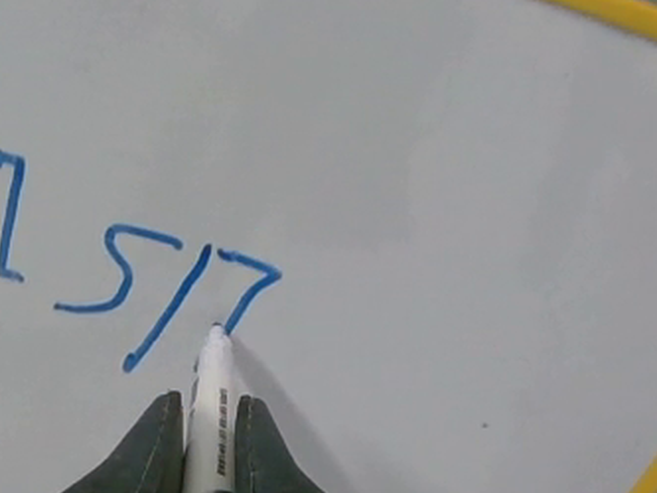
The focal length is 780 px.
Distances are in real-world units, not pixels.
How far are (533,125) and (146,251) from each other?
0.098 m

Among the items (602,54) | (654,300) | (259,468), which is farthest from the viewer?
(654,300)

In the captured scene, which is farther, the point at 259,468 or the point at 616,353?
the point at 616,353

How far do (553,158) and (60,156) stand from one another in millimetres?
118

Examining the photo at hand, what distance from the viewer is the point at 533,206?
19.3 centimetres

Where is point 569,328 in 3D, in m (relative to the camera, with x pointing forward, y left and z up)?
(0.203, -0.060, -0.021)

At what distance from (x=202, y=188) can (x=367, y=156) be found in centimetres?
4.1

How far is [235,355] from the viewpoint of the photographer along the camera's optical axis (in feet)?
0.678

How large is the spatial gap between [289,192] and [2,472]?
0.123m

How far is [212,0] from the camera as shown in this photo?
178mm

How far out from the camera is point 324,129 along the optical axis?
0.187m

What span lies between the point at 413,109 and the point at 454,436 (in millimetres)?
89

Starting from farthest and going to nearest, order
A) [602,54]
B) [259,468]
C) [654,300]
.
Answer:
[654,300] → [602,54] → [259,468]

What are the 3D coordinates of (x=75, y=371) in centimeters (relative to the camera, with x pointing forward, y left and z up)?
(20.9, 7.1, -3.5)

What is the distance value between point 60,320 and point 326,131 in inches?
3.46

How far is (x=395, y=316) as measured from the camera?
0.665 ft

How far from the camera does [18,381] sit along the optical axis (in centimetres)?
21.1

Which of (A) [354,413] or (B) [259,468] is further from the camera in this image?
(A) [354,413]

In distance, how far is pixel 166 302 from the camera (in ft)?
0.664

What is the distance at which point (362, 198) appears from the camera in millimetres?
193

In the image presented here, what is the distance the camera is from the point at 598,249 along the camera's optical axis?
0.196 metres

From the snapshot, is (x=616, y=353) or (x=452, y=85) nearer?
(x=452, y=85)

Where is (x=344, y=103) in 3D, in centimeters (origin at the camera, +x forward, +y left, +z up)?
(18.5, -0.3, 3.3)
